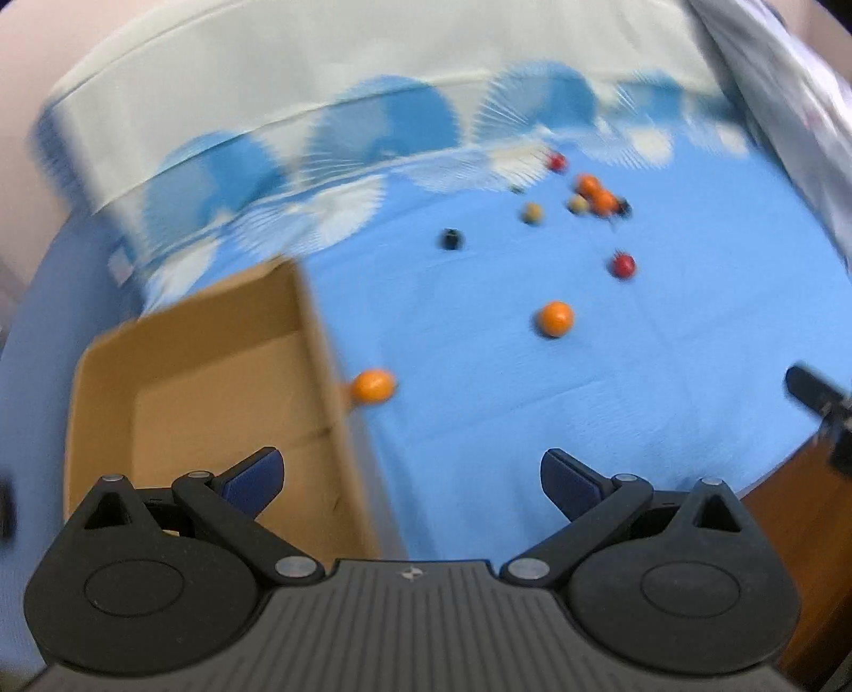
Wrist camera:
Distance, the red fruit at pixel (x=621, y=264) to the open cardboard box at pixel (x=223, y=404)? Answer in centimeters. Roughly 47.9 centimeters in a straight line.
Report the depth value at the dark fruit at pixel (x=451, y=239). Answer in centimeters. 48.1 centimeters, roughly.
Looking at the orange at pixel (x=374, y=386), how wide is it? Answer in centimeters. It measures about 4.6 centimeters.
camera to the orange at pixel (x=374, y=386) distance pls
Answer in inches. 14.8 inches from the camera.
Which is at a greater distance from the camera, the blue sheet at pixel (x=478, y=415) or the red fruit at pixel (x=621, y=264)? The more distant is the red fruit.
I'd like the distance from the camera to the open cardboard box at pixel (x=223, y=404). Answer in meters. Depth: 0.375 meters.
